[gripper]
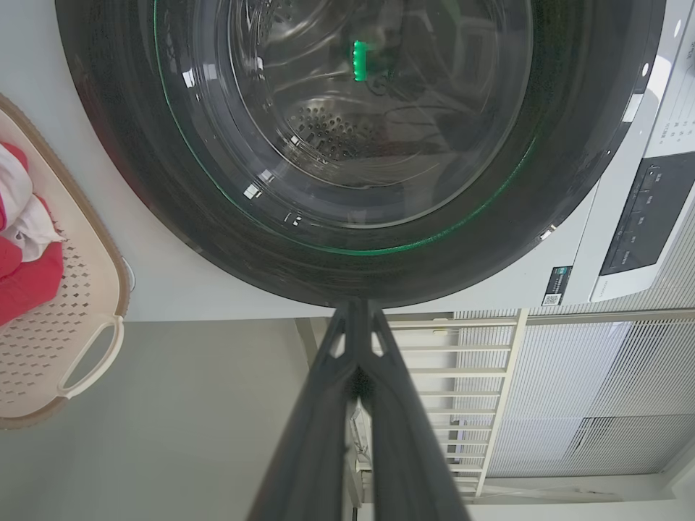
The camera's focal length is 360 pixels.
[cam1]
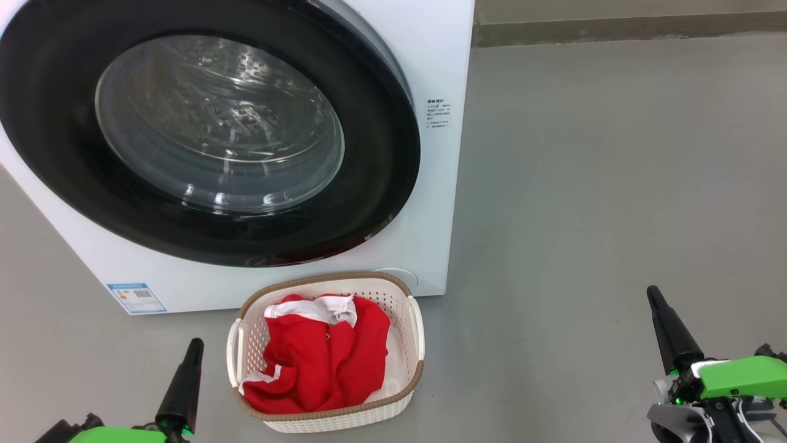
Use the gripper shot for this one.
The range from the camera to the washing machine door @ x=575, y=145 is 30.5 centimetres.
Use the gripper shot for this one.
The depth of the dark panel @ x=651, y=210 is 39.3 centimetres.
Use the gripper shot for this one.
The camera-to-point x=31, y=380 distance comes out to 36.9 centimetres.
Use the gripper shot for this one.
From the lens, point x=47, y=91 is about 35.9 centimetres away.
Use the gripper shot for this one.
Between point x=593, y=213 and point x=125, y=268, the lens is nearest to point x=593, y=213.
